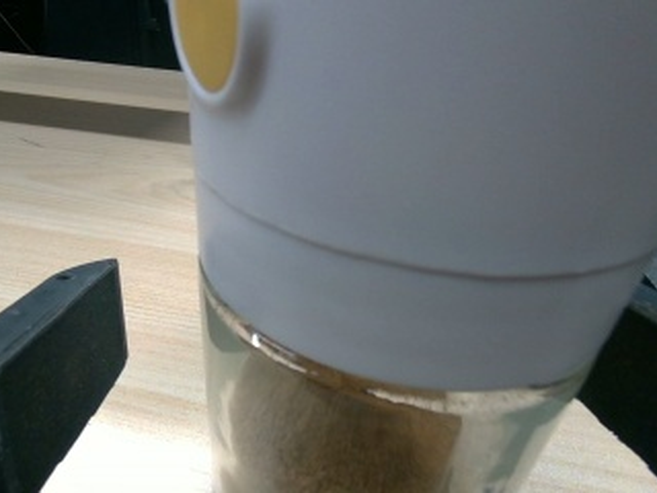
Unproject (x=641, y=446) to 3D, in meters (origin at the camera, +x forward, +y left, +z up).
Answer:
(0.080, -0.053, -0.034)

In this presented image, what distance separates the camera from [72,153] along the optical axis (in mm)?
412

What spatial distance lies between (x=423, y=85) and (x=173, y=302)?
0.231 meters

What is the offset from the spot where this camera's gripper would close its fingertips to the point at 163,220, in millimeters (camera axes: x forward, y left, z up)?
(213, 124, 26)

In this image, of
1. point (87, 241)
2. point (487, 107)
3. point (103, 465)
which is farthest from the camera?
point (87, 241)

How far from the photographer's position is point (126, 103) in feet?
1.856

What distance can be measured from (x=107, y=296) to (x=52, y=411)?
0.023 metres

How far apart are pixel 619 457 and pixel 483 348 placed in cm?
17.9

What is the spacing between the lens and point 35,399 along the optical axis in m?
0.063

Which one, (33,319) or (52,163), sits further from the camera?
(52,163)

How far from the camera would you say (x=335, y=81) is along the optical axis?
0.141ft

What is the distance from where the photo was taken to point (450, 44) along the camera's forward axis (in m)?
0.041

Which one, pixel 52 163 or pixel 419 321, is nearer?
pixel 419 321

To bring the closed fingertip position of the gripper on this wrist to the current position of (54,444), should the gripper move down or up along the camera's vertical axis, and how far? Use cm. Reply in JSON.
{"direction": "down", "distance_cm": 2.5}

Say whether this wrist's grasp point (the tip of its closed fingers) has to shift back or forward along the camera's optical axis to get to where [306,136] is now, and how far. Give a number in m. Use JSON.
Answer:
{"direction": "back", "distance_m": 0.061}

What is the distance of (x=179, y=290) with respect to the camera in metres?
0.259

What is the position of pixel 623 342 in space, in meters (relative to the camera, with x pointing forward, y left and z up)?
(0.081, -0.051, -0.017)

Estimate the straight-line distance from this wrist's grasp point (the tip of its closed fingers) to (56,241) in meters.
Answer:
0.254

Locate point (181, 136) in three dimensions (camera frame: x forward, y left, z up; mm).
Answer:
(482, 163, 122)

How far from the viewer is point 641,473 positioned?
7.50 inches

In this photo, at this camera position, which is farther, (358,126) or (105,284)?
(105,284)

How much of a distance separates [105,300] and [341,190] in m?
0.060

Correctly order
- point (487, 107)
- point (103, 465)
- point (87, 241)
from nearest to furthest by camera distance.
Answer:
point (487, 107) → point (103, 465) → point (87, 241)

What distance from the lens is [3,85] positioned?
587 millimetres

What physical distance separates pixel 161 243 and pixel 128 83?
0.474m

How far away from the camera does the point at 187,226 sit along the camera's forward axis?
12.66 inches

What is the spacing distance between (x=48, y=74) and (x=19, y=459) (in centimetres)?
77.7
